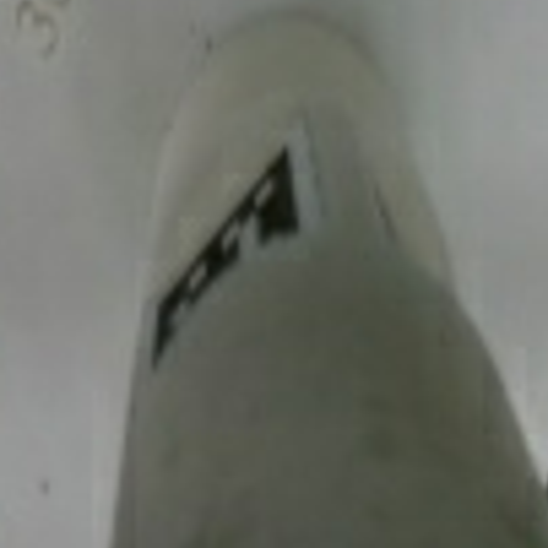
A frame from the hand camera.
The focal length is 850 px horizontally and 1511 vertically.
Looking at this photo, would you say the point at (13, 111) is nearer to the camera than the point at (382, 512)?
no
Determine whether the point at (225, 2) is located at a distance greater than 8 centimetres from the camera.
yes
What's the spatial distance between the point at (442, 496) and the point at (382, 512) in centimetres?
0.5 centimetres
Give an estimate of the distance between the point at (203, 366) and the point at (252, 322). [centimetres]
0.5 centimetres
